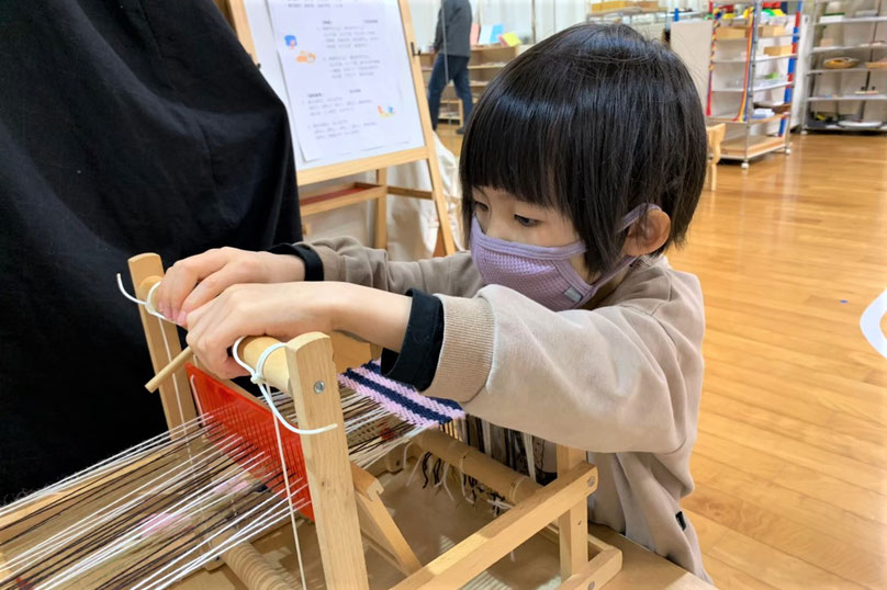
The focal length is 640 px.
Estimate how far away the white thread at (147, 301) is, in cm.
65.6
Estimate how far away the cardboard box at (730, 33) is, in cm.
435.2
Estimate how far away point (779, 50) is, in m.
4.613
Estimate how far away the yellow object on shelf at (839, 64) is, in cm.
523.4
